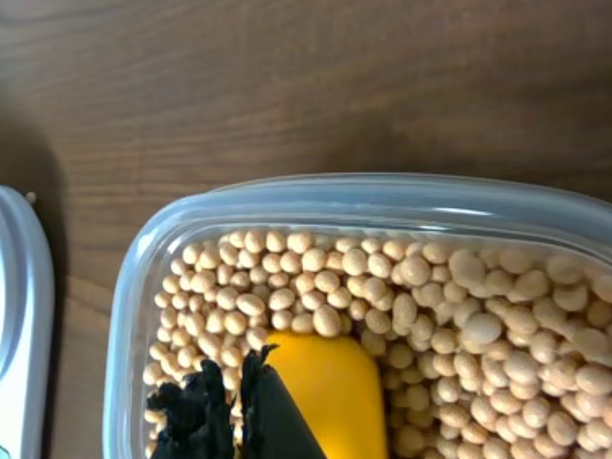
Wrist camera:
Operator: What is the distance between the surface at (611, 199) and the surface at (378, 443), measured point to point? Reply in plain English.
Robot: Roughly 95 mm.
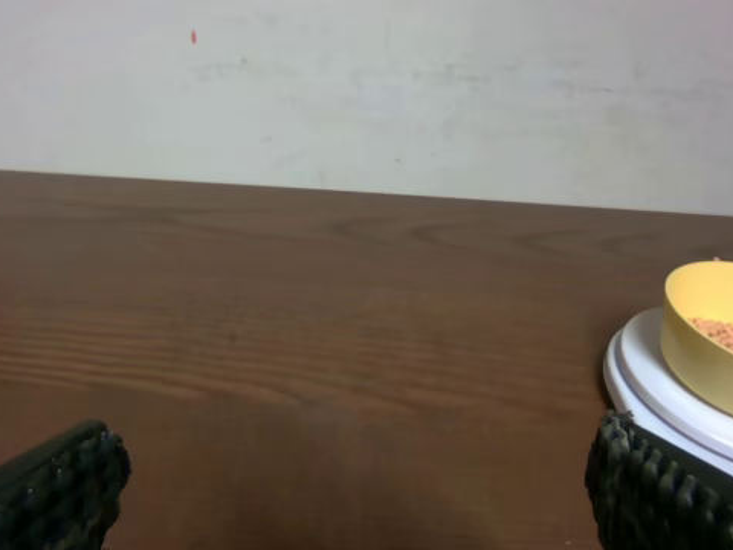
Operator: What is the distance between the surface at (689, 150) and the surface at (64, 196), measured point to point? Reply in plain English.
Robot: Roughly 726 mm.
